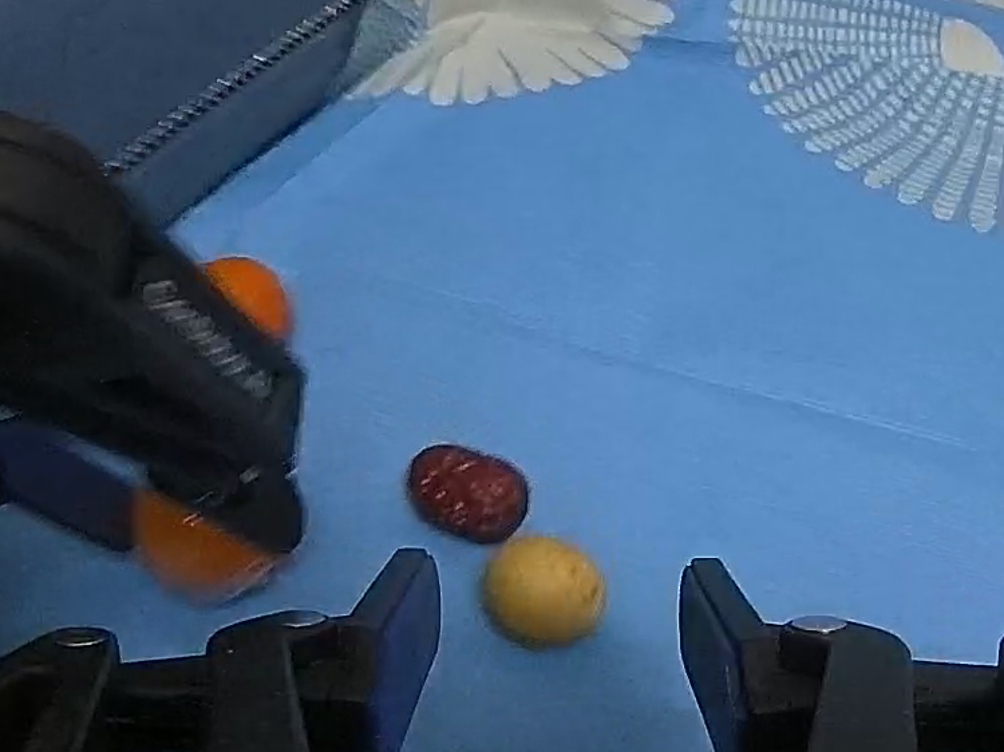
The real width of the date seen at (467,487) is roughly 1 inch.
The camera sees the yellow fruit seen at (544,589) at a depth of 9 inches.
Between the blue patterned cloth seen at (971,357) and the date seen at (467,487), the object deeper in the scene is the blue patterned cloth.
